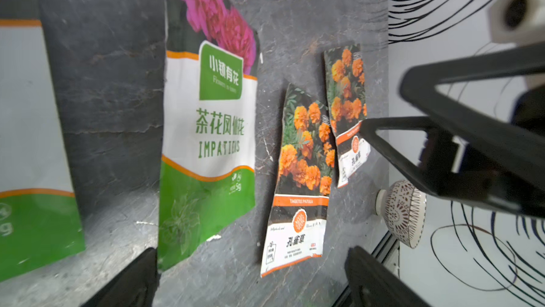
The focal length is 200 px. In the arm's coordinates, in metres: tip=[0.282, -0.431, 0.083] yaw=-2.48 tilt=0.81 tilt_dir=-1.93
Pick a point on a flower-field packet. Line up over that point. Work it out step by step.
Flower-field packet: at (297, 220)
Going straight down, the gripper lands at: (187, 205)
Offset right in the picture ~ 0.122 m
Offset up in the picture ~ -0.045 m
Picture right, in the arm's axes = (cos(yaw), sin(yaw)) = (cos(-2.48), sin(-2.48)) = (-0.789, -0.614)
Picture up, in the arm's axes = (-sin(yaw), cos(yaw)) = (0.614, -0.789)
Move = offset right * picture right + offset up * picture up = 0.122 * (-0.789, -0.614) + (-0.045) * (0.614, -0.789) = (-0.124, -0.039) m
Goal = tip + move = (0.282, -0.431) + (-0.124, -0.039) = (0.158, -0.470) m
Distance to move = sqrt((-0.124)**2 + (-0.039)**2) = 0.130 m
Lined up before moving (within 0.02 m)? 0.130 >= 0.02, so no
